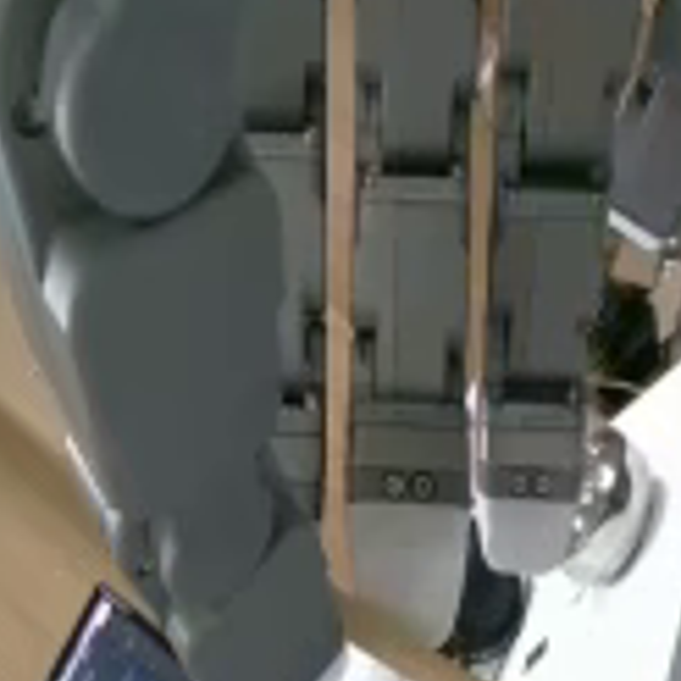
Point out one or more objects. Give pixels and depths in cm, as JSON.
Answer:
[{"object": "white table", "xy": [606, 678], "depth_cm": 58.8}]

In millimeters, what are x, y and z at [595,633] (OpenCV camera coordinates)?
(219, 190, 637)

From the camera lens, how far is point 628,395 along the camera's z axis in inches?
110.88

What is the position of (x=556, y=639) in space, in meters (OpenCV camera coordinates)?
(0.205, 0.214, 0.705)

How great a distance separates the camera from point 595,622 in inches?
25.47

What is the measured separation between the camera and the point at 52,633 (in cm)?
232.8

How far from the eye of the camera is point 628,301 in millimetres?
2780

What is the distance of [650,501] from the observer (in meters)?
0.649

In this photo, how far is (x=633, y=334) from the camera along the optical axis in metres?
2.703

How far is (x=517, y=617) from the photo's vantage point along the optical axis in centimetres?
81.4

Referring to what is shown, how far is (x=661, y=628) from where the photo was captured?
54.5 centimetres
